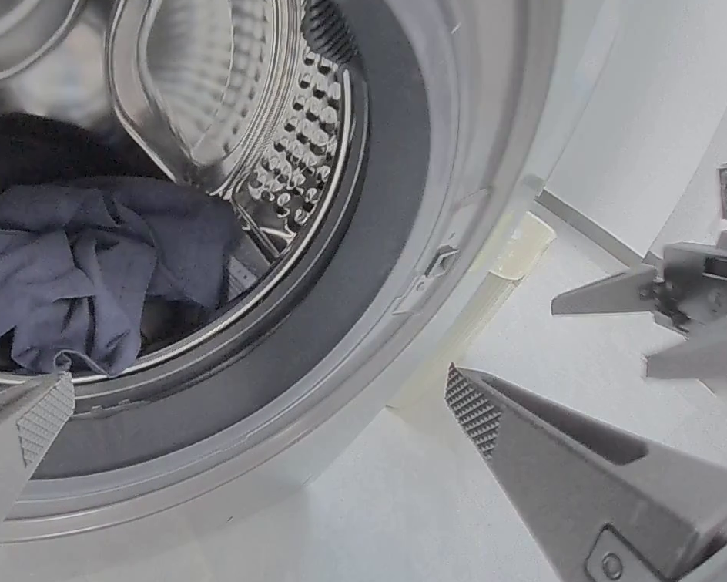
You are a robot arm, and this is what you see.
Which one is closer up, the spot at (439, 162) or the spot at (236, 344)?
spot at (439, 162)

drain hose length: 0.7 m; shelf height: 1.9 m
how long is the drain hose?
the drain hose is 0.7 m long.

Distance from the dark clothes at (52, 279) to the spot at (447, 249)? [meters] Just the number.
0.275

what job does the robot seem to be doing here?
loading or unloading laundry

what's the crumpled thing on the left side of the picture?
a bluish-purple piece of fabric

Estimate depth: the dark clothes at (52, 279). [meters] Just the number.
0.235

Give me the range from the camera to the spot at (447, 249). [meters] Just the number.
0.257

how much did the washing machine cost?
there's no way to tell its price from this photo.

